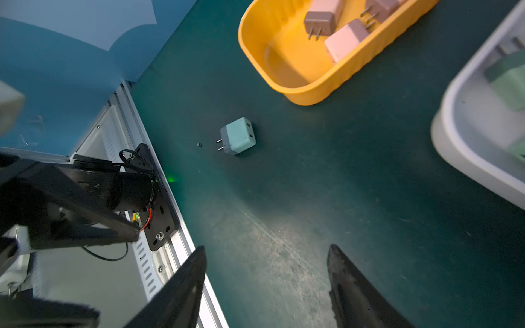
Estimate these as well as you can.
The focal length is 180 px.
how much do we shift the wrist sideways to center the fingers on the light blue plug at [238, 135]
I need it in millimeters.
left 42
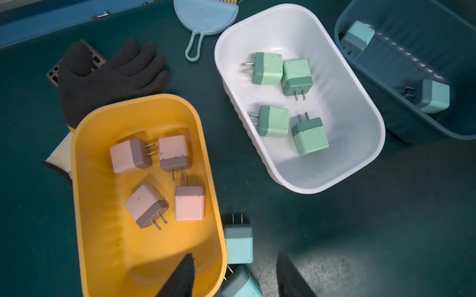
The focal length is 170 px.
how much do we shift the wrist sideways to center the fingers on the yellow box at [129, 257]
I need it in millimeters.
left 153
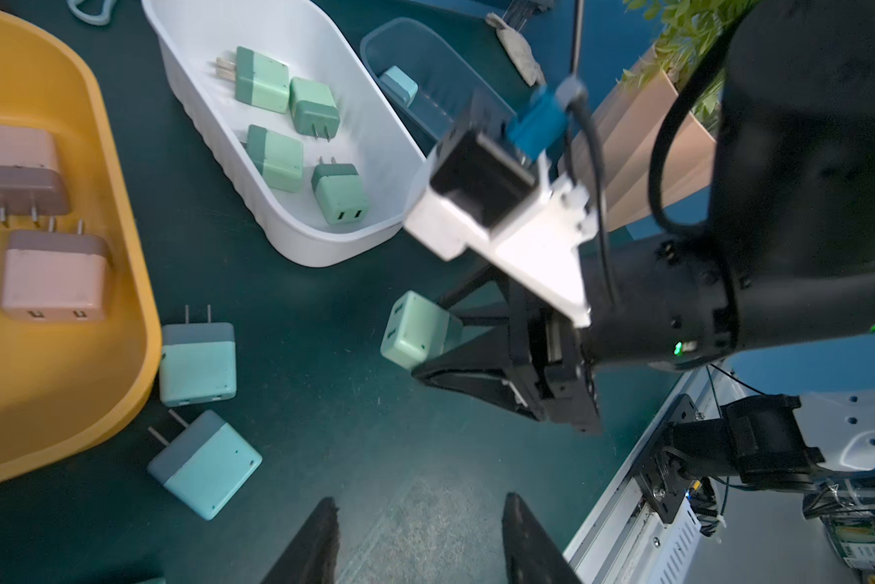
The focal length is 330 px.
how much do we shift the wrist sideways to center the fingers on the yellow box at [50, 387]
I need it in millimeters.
left 208
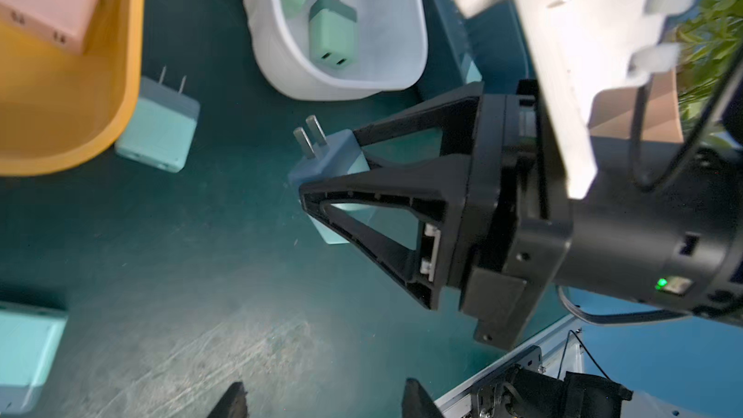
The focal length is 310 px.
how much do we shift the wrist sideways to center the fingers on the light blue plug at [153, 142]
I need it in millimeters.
left 106
